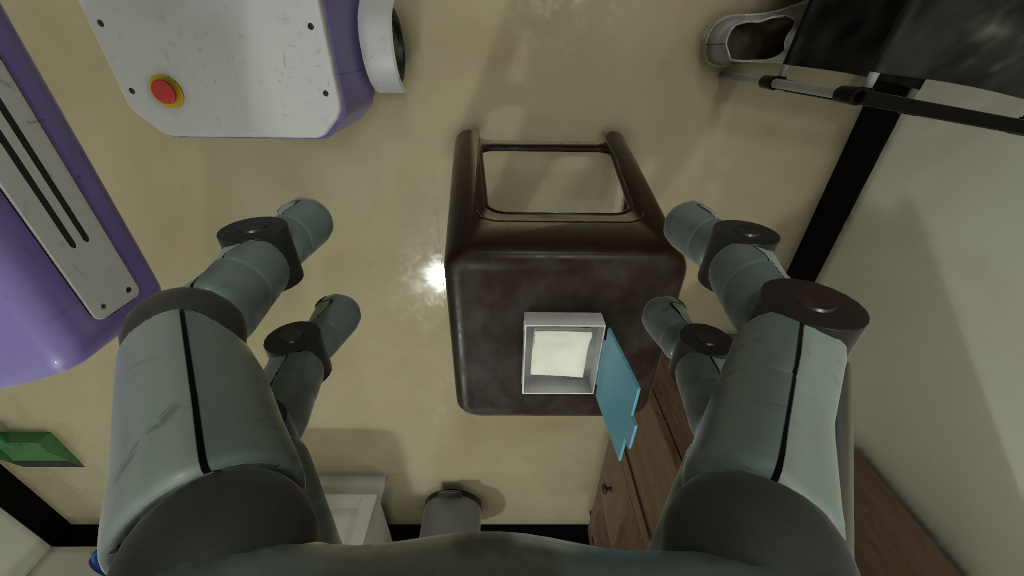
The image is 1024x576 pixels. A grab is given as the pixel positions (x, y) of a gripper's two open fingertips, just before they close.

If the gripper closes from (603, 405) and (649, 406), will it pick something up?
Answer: Yes

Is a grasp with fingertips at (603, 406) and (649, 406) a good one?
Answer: Yes

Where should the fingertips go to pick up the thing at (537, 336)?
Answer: [[600, 417], [647, 415]]

